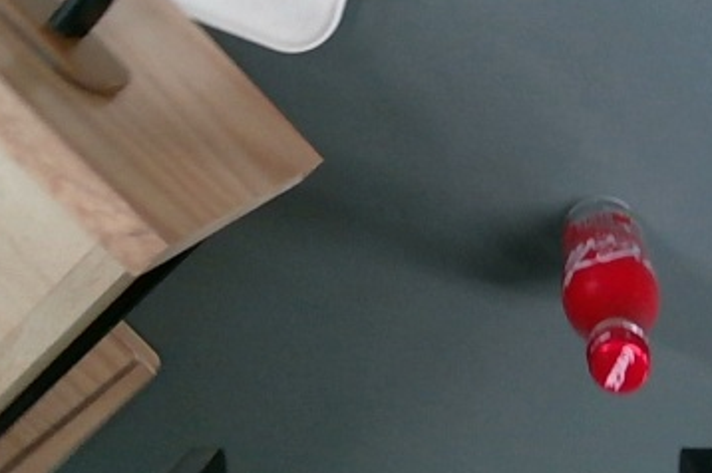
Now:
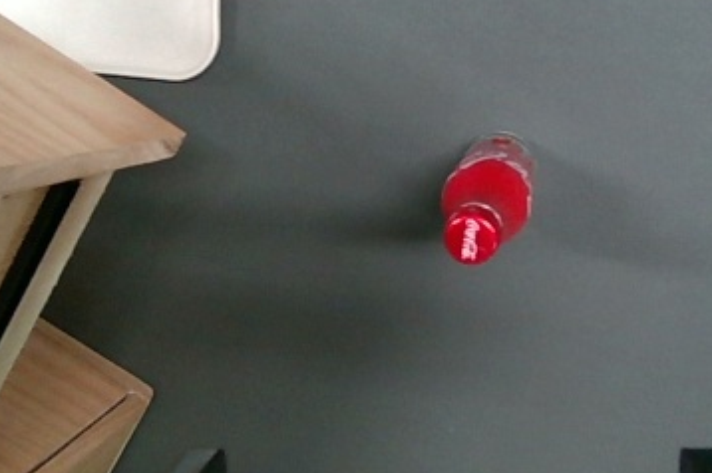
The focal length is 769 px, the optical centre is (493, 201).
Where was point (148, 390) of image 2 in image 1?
[155, 359]
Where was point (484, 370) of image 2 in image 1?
[519, 427]
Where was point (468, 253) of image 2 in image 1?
[613, 382]
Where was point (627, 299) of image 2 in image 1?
[687, 395]
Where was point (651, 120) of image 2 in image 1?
out of view
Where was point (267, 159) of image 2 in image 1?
[353, 159]
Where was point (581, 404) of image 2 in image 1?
out of view
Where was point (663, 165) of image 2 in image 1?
out of view
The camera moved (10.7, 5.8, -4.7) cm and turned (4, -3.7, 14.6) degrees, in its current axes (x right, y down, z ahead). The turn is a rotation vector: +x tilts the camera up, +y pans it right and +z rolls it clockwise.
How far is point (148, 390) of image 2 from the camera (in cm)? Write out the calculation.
Match in image 1: (155, 359)
Lens distortion: small
Corrected for the turn = (155, 359) rotated by (-4, 3.7, -14.6) degrees = (263, 485)
Shift in x = 263 - 148 = 115 px
Pixels from centre = 263 - 493 = -230 px
Depth = (focal length * move right - pixels from centre * move ahead) / shift = (769 * 10.7 - (-230) * (-4.7)) / 115 = (8228.3 - 1081) / 115 = 7147.3 / 115 = 62.2 cm
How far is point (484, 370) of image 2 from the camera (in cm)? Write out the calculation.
Match in image 1: (519, 427)
Lens distortion: small
Corrected for the turn = (519, 427) rotated by (-4, 3.7, -14.6) degrees = (634, 467)
Shift in x = 634 - 484 = 150 px
Pixels from centre = 634 - 493 = 141 px
Depth = (focal length * move right - pixels from centre * move ahead) / shift = (769 * 10.7 - 141 * (-4.7)) / 150 = (8228.3 - (-662.7)) / 150 = 8891 / 150 = 59.3 cm
